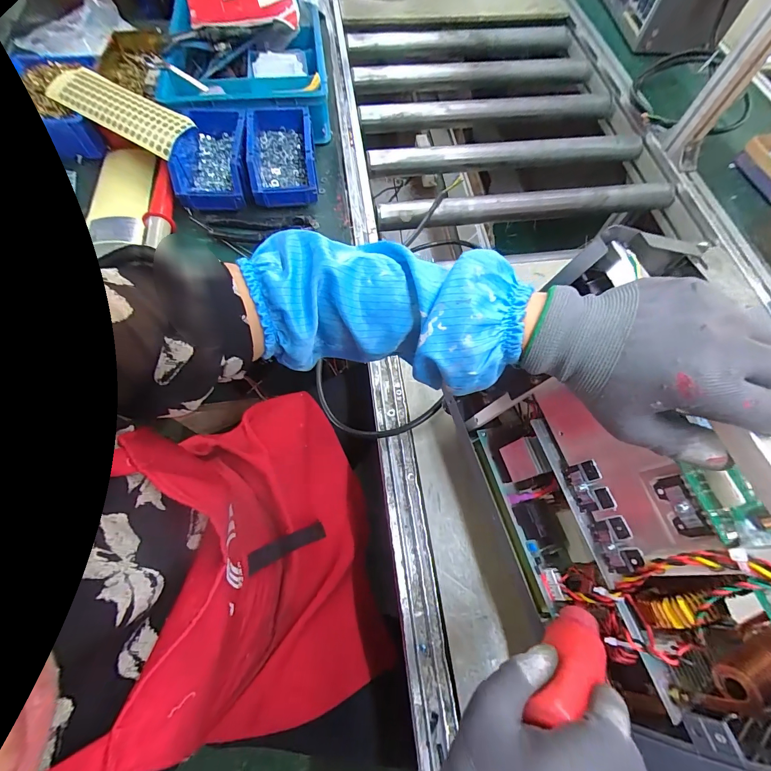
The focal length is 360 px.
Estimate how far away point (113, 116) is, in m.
0.565
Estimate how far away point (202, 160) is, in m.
0.556
